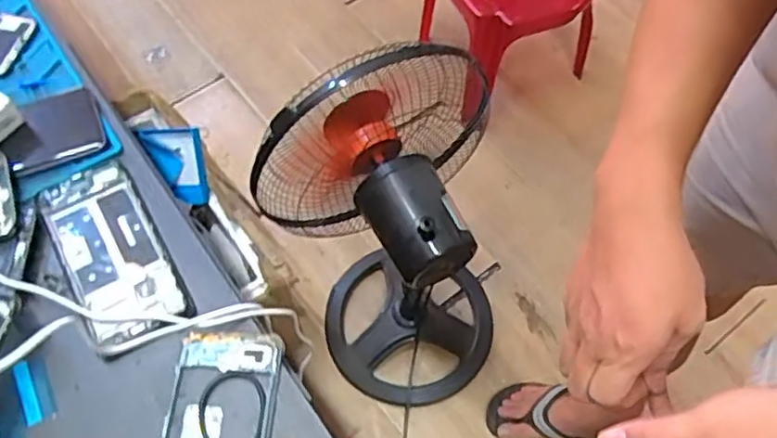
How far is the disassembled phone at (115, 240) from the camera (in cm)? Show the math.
Edges: (76, 174), (148, 330)
Physical size across the view ≈ 13.3 cm
Apparent size = √((148 − 76)² + (330 − 174)²) = 172 px
Focal length ≈ 650 px
Depth = focal length × physical size ÷ apparent size = 650 × 13.3 ÷ 172 = 50.3 cm
